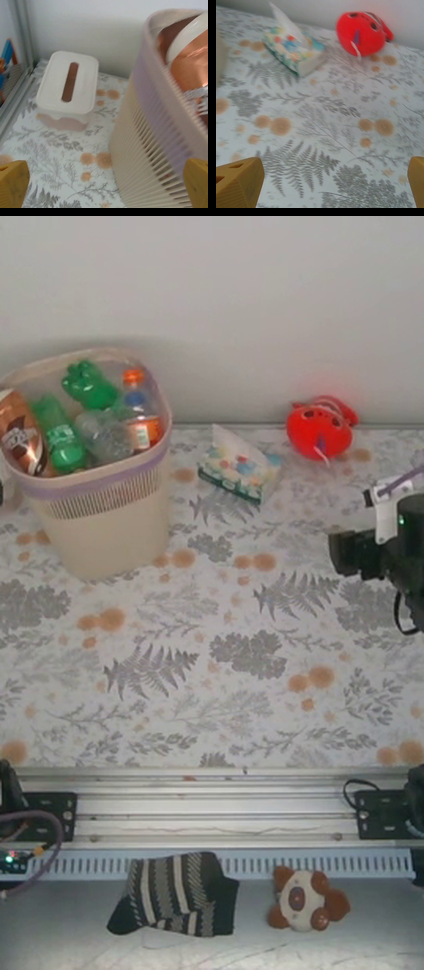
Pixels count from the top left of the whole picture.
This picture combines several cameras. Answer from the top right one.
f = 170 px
Distance from the jaw tips to the red round toy located at (x=362, y=32) along the approach axis in millimeters? Answer in JSON.
=> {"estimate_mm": 345}
Depth reading at the patterned packet located at (x=293, y=45) in millimeters? Answer in JSON.
=> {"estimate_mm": 385}
To get the tool pointing straight at the red round toy located at (x=362, y=32), which way do I go and by how much in millimeters? Answer in JSON. Positive means right and up.
=> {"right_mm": 62, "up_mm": 46}
How far vertically does the patterned packet located at (x=293, y=45) sit from the gripper's forward line, in the gripper's own frame in millimeters? Answer in JSON. Count up as positive.
=> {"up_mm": 19}
